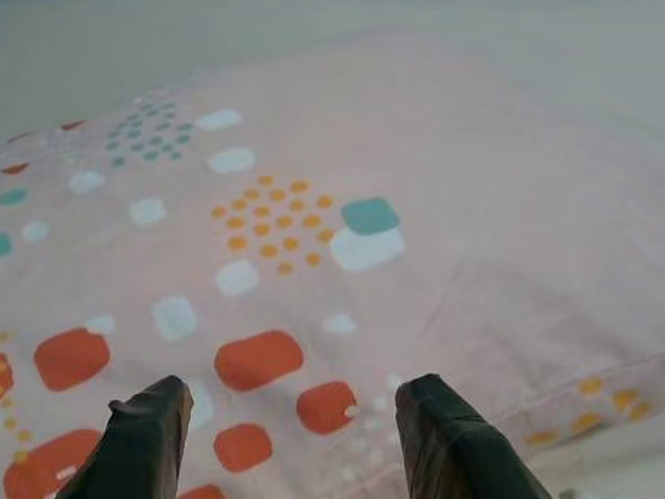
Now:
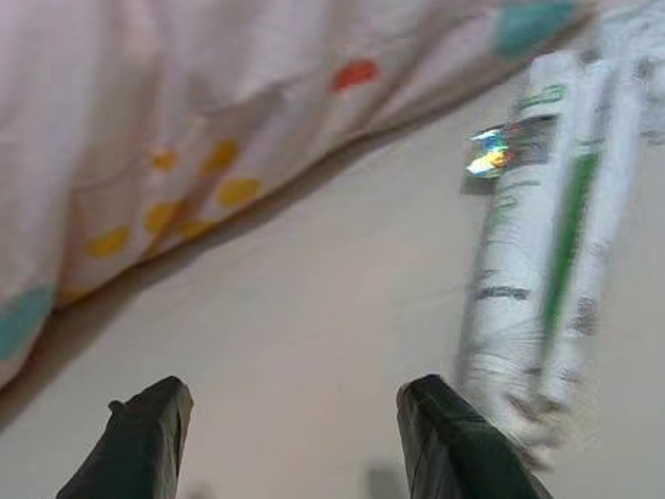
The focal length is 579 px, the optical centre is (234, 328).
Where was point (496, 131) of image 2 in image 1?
out of view
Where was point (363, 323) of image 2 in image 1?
out of view
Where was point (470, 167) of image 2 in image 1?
out of view
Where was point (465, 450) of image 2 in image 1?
on the gripper
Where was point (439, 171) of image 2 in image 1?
out of view
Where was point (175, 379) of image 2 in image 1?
on the gripper
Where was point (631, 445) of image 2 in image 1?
out of view
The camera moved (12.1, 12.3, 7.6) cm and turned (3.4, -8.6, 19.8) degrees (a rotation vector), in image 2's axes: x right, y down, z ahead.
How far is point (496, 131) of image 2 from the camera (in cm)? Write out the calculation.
Match in image 1: out of view, so can't triangulate
Depth ~ 19.6 cm
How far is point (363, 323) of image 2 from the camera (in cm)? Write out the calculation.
Match in image 1: out of view, so can't triangulate
Depth ~ 19.5 cm
